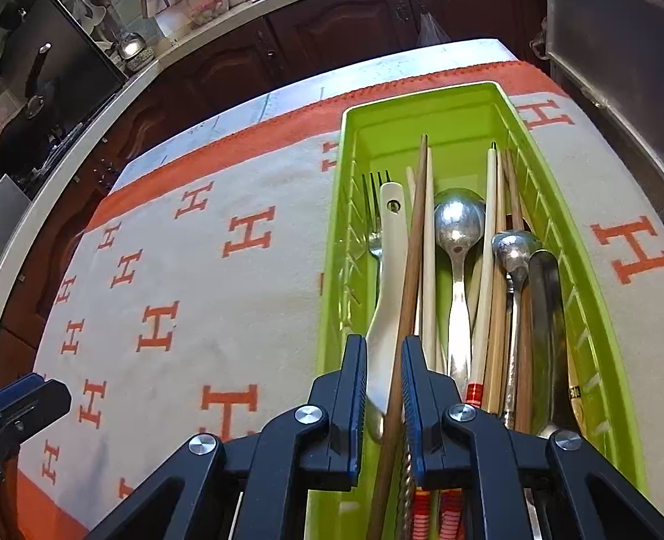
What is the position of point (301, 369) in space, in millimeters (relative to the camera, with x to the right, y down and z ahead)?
(-18, 56, 189)

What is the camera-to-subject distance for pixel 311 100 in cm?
38.9

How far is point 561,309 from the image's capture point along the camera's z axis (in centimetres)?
11.3

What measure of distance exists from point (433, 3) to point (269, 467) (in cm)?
95.8

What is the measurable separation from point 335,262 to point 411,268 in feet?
0.122

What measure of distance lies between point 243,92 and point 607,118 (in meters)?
0.936

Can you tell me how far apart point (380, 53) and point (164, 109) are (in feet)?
2.044

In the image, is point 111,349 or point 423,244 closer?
point 423,244

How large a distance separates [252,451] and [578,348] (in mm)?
134

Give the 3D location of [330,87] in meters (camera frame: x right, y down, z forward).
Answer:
(-0.007, -0.228, 0.393)

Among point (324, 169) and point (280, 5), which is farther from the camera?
point (280, 5)

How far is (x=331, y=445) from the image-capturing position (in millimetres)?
74

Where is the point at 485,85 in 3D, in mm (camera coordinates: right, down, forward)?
(106, -134, 205)

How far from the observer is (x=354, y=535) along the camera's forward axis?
4.45 inches

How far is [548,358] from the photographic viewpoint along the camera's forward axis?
114 mm

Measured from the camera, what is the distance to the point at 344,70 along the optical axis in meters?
0.412

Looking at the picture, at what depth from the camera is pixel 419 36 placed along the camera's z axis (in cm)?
73.2

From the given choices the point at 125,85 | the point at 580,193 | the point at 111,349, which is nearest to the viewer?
the point at 580,193

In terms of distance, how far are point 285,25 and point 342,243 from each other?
84.3 cm

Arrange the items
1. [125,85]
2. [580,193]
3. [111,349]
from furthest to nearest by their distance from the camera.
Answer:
[125,85] → [111,349] → [580,193]

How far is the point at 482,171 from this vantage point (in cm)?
21.6

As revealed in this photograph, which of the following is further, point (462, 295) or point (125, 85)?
point (125, 85)

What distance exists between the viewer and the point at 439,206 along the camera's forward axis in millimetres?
195
